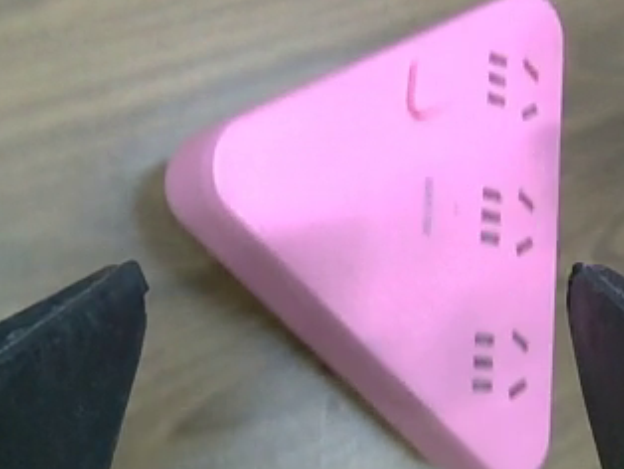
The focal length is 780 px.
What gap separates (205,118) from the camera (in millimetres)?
232

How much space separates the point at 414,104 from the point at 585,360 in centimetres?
9.5

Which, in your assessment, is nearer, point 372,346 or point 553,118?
point 372,346

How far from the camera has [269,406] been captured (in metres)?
0.231

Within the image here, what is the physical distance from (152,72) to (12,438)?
14.3cm

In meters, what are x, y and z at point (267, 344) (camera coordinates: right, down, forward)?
(-0.013, 0.032, 0.232)

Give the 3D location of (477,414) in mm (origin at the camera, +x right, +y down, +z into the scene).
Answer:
(47, 50, 216)

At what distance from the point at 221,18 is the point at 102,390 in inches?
5.37

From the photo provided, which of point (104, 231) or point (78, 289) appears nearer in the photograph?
point (78, 289)

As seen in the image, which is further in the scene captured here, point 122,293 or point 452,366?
point 452,366

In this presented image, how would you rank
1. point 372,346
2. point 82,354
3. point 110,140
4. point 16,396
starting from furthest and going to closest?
point 110,140 → point 372,346 → point 82,354 → point 16,396

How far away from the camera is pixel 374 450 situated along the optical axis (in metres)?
0.240

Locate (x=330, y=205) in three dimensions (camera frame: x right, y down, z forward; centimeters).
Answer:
(0.5, -0.7, 19.6)

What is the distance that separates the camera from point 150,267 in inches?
8.79

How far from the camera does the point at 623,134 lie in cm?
28.5

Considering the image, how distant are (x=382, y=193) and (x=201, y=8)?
0.271ft

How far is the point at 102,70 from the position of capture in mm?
224

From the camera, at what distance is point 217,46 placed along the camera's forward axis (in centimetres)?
23.5

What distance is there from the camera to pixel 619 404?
0.119 metres

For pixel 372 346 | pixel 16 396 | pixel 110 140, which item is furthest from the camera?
pixel 110 140

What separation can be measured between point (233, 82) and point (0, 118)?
0.213 feet

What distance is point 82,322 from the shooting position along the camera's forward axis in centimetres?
12.7

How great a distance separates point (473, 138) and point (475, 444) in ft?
0.284
